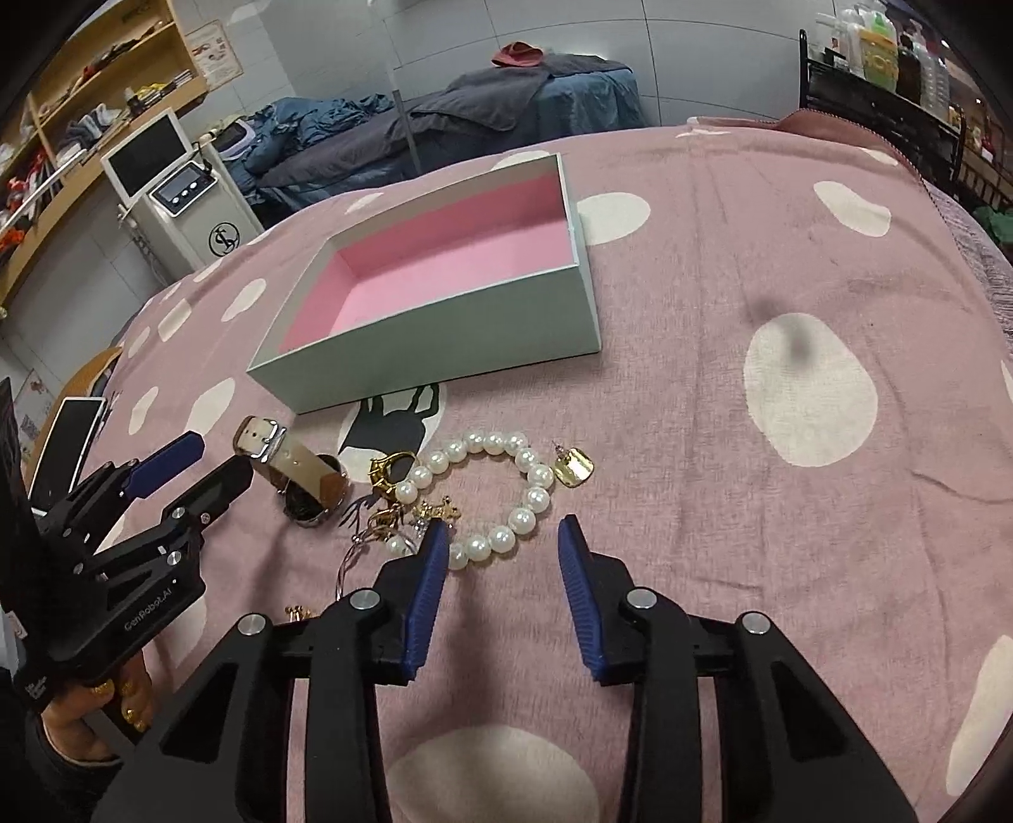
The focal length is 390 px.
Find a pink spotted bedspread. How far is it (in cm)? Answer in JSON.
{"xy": [792, 407], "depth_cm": 11.9}
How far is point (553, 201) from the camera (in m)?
0.240
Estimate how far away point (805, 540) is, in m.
0.094
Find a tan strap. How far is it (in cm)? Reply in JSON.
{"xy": [272, 449], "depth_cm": 14.3}
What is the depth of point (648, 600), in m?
0.075
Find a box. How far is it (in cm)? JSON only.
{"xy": [469, 278], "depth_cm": 23.8}
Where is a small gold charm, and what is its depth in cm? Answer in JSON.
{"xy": [571, 467], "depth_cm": 14.3}
